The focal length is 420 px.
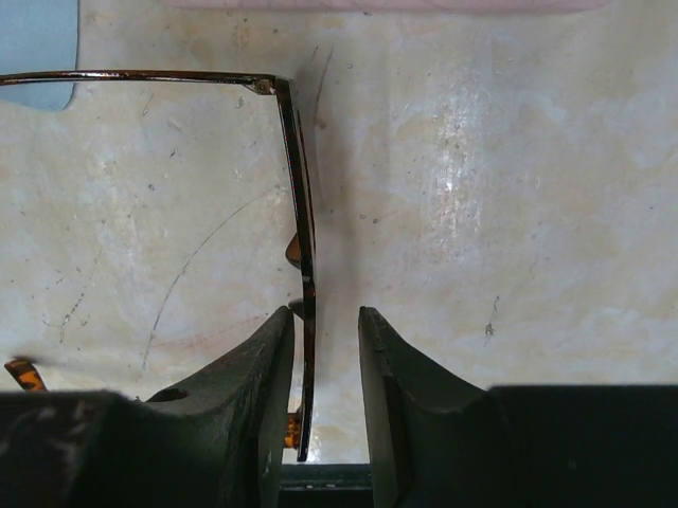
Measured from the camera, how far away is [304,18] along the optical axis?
14.2 cm

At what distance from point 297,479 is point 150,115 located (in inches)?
8.51

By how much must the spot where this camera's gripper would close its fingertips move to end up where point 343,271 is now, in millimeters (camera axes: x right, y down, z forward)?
(6, -14, 31)

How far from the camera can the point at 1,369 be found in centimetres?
20.5

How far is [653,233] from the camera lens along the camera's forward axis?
0.17 m

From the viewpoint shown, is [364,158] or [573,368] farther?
[573,368]

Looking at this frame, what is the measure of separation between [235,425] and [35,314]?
0.598 feet

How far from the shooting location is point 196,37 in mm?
145

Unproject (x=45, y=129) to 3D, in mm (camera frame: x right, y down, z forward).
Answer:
(-113, -49, 158)

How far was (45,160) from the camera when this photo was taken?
163mm

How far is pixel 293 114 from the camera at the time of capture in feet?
0.49

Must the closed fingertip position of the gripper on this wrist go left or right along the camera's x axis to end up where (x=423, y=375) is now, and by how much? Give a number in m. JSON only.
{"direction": "right", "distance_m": 0.021}

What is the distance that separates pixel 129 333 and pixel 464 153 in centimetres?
16.9

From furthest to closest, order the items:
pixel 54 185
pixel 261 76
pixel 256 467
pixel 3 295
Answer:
pixel 3 295
pixel 54 185
pixel 261 76
pixel 256 467

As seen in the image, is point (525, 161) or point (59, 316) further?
point (59, 316)

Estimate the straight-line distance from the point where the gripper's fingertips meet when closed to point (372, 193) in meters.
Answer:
0.05

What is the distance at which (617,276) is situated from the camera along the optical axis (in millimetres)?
178

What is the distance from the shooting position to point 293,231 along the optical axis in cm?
17.3

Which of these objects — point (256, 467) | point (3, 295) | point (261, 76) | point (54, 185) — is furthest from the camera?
point (3, 295)

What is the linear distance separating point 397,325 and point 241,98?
0.380ft

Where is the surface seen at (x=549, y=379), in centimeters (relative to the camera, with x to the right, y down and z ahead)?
(10.2, 5.9, 20.0)

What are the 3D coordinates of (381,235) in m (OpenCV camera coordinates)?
(0.018, -0.009, 0.173)

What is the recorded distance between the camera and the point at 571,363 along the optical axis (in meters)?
0.20

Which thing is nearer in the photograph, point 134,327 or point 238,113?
point 238,113

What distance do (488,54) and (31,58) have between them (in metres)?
0.16

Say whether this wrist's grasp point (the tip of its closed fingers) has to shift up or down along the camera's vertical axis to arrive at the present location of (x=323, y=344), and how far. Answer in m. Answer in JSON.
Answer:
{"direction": "down", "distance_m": 0.021}

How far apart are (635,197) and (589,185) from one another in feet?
0.07
